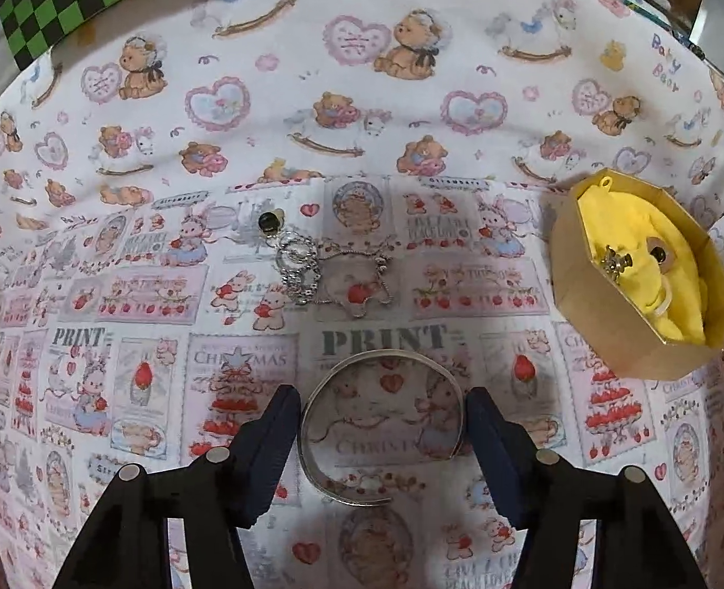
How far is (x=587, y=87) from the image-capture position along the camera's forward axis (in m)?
0.12

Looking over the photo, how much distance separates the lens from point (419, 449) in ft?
0.37

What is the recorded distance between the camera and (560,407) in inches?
4.61

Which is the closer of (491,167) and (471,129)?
(471,129)

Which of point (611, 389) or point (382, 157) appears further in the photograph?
point (382, 157)

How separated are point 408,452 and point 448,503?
0.03 m

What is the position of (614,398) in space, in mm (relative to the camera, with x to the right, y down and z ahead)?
(123, 50, 116)

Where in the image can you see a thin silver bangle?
[381, 430]

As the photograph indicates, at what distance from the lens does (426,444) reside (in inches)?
4.48

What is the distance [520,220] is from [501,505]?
0.16 metres

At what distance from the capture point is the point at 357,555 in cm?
9.2

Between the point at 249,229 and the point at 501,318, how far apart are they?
0.453 ft

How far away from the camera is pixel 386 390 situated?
12.5cm

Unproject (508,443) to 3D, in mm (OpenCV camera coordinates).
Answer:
(39, 40, 74)

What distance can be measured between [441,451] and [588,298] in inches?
3.69

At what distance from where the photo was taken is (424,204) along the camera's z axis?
0.567 feet

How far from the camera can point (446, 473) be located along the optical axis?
0.11 m

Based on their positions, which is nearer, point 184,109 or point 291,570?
point 291,570
